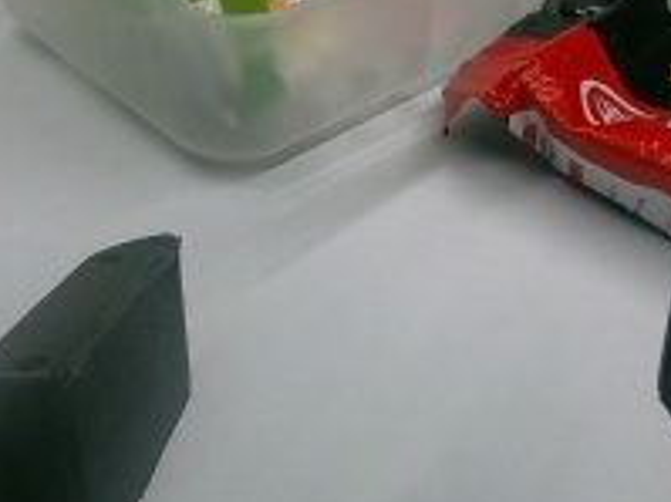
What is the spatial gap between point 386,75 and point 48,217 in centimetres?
10.9

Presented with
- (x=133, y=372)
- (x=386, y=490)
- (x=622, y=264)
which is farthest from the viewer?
(x=622, y=264)

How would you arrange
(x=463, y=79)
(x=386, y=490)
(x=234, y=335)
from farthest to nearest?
(x=463, y=79)
(x=234, y=335)
(x=386, y=490)

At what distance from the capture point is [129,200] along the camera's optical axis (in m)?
0.21

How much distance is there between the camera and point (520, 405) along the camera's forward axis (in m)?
0.16

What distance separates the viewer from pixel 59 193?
211 mm

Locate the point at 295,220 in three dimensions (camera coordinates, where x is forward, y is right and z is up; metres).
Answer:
(0.208, -0.011, 0.008)

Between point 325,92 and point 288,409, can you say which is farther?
point 325,92

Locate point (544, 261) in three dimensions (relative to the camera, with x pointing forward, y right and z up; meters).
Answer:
(0.202, 0.059, -0.003)

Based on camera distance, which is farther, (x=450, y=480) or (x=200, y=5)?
(x=200, y=5)

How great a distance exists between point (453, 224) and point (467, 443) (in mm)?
75

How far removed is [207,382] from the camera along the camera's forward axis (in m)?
0.16

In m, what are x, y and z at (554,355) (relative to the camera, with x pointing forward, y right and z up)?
(0.176, 0.054, -0.026)

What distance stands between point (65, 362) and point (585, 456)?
0.389 ft

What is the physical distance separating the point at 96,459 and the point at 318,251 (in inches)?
4.89

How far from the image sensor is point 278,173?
0.22m

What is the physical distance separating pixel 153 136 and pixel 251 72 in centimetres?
5.5

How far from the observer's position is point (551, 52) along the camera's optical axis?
21.9 centimetres

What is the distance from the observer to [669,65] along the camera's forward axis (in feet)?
0.81

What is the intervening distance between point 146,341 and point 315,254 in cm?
10.7

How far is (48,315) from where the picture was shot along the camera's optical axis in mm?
87

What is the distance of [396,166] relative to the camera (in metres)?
0.23

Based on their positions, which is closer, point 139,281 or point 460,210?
point 139,281
